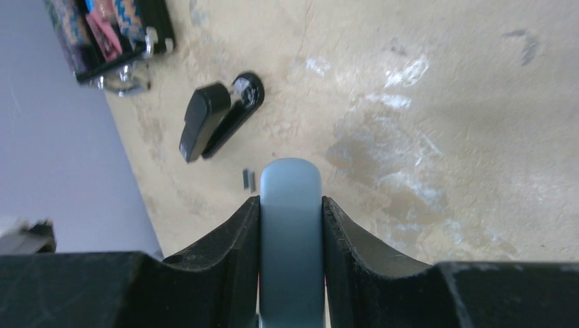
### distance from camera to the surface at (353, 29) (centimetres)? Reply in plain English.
The estimated depth of the surface at (353, 29) from the camera is 21.2 centimetres.

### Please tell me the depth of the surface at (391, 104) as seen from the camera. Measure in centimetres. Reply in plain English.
Seen from the camera, the surface at (391, 104) lies at a depth of 21.4 centimetres.

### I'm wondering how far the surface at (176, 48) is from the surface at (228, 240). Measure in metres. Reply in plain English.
The distance from the surface at (228, 240) to the surface at (176, 48) is 0.339 metres.

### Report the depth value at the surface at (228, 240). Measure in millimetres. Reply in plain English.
Seen from the camera, the surface at (228, 240) lies at a depth of 89 millimetres.

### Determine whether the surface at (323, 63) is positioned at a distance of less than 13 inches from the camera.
yes

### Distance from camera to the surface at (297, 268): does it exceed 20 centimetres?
no

